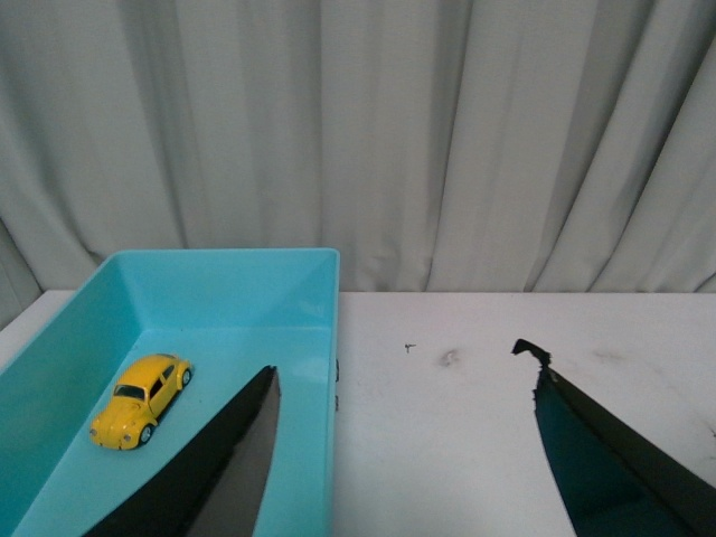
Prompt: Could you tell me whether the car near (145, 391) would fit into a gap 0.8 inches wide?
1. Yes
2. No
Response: 2

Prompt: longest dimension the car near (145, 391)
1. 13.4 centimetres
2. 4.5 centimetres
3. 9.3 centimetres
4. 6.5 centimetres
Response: 3

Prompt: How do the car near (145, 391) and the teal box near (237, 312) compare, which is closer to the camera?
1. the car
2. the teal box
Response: 1

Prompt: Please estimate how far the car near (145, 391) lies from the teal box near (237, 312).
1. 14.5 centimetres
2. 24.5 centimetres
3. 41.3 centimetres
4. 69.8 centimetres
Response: 1

